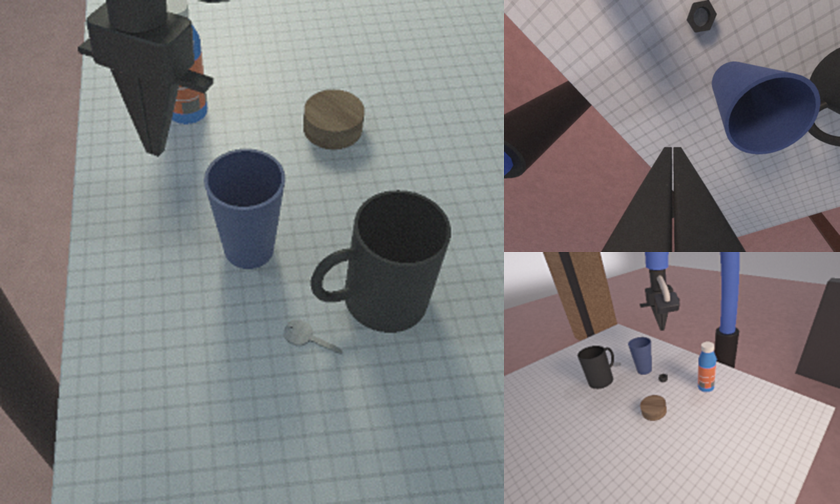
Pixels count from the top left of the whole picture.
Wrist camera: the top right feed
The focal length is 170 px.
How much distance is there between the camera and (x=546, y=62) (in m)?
1.07

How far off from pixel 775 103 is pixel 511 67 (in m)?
1.49

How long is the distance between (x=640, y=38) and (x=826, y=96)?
223 mm

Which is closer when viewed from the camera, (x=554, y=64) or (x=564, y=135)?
(x=554, y=64)

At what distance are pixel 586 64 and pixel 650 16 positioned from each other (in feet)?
0.31

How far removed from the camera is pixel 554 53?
20.0 cm

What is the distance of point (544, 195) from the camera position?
1.71m

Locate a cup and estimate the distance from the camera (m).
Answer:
(764, 106), 0.180 m

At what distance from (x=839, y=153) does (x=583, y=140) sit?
4.842 feet

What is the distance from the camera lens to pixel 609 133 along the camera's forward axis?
52.50 inches

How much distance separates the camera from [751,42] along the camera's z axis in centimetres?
19.4

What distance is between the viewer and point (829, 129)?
25.3 centimetres

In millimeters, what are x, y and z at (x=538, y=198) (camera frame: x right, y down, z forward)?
(-1365, 737, 1736)

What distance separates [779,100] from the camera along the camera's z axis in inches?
6.37

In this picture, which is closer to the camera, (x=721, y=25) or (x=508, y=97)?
(x=721, y=25)

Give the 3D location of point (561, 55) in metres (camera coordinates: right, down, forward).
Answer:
(-0.131, -0.083, 0.201)

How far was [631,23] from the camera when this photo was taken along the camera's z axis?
0.18m

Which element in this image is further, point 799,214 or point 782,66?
point 799,214

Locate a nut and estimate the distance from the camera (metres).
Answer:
[709, 13], 0.170 metres
